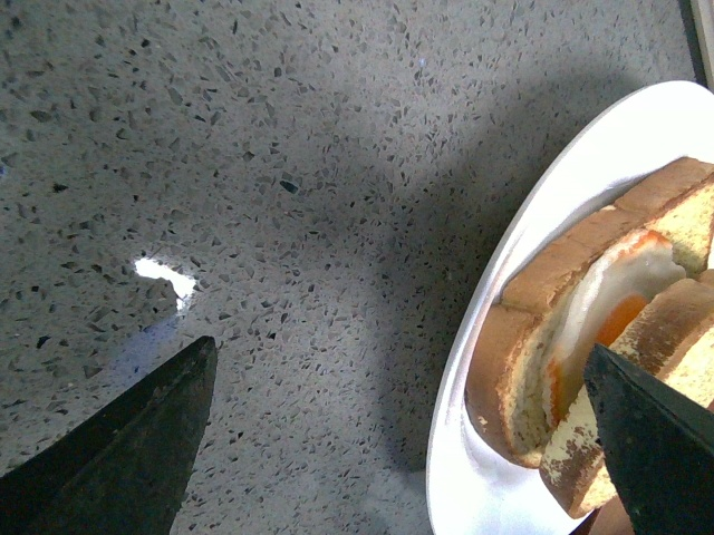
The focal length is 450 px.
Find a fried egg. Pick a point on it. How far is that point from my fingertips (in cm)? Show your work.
Where the fingertips would meet: pixel (395, 367), depth ≈ 10.2 cm
Fried egg: pixel (608, 307), depth ≈ 17.4 cm
Ahead = object depth − fingertip depth = 17.4 − 10.2 = 7.2 cm
Right of the fingertips ≈ 9.0 cm
Down from the fingertips ≈ -0.8 cm
Distance = √(ahead² + right² + down²) = √(7.2² + 9.0² + (-0.8)²) = 11.6 cm
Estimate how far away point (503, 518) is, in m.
0.206
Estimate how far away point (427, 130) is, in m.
0.136
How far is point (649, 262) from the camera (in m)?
0.179
